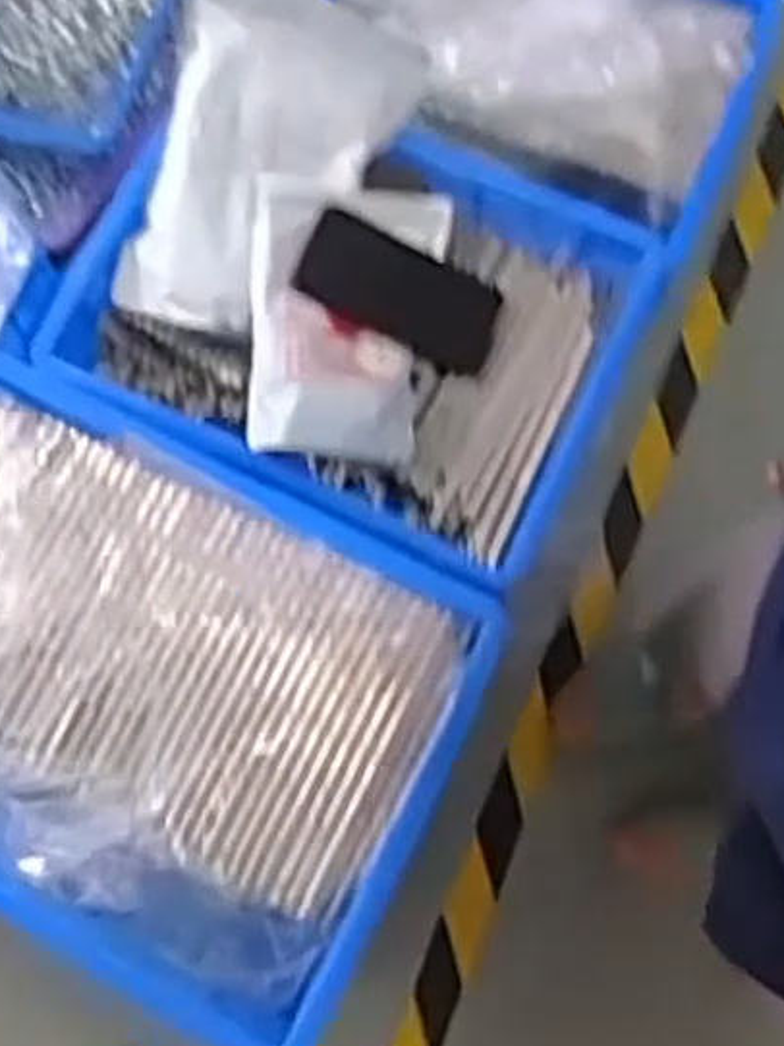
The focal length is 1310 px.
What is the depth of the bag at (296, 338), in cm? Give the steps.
Opposite edges: (352, 189), (352, 463)
Actual size across the line of sight ≈ 21.0 cm
Apparent size = 463 - 189 = 274 px
Distance from the camera = focal length × actual size / apparent size = 1310 × 21.0 / 274 = 100.4 cm
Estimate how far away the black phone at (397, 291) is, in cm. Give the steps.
Opposite edges: (304, 246), (494, 344)
Actual size across the line of sight ≈ 16.6 cm
Apparent size = √((494 - 304)² + (344 - 246)²) = 214 px
Distance from the camera = focal length × actual size / apparent size = 1310 × 16.6 / 214 = 101.6 cm
